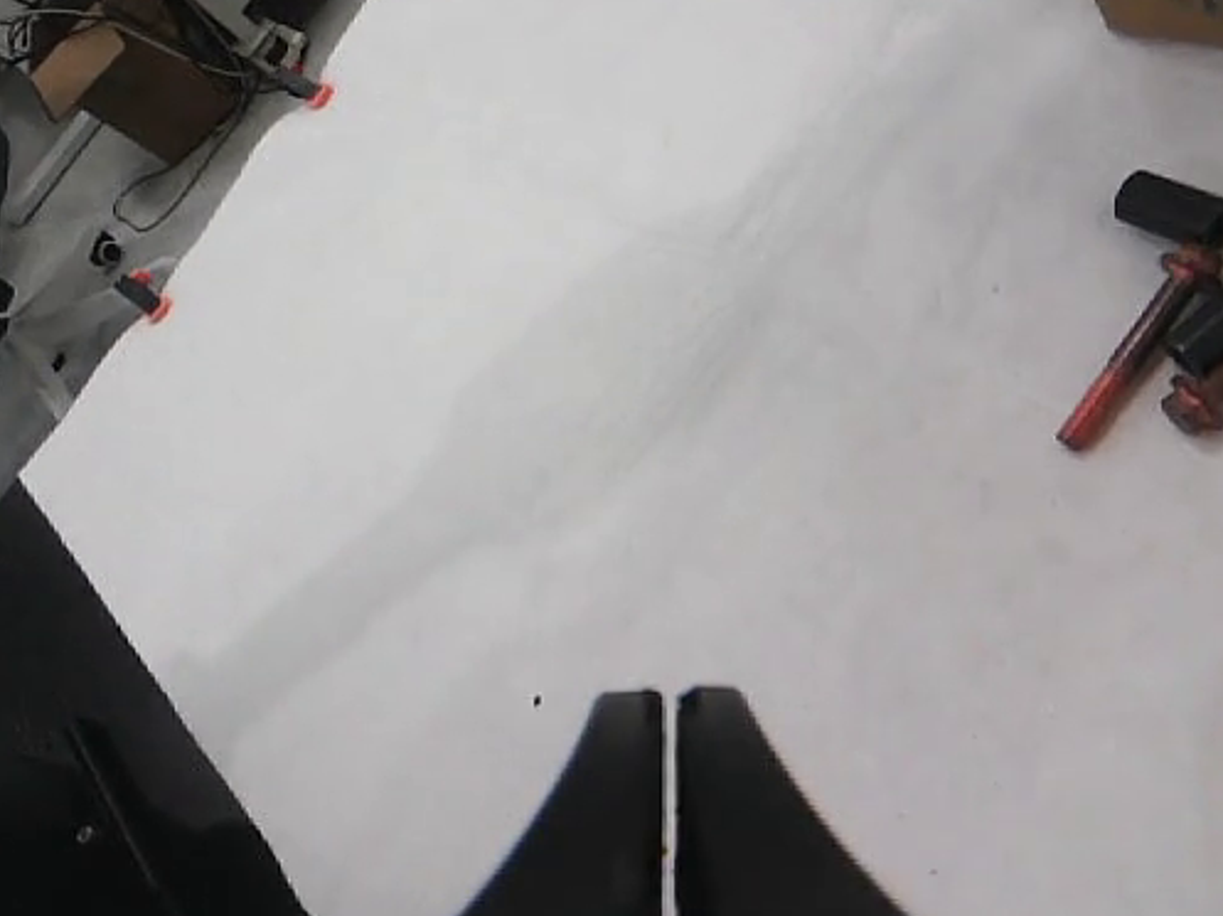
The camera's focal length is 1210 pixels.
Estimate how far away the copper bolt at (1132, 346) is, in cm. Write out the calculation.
True span ≈ 7.3 cm
Opposite edges: (1062, 442), (1205, 248)
Span in the image = √((1205 − 1062)² + (442 − 248)²) = 241 px
Depth = focal length × true span ÷ span in the image = 1210 × 7.3 ÷ 241 = 36.7 cm
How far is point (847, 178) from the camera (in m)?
0.487
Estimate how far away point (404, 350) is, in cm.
59.5
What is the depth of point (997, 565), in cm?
37.4
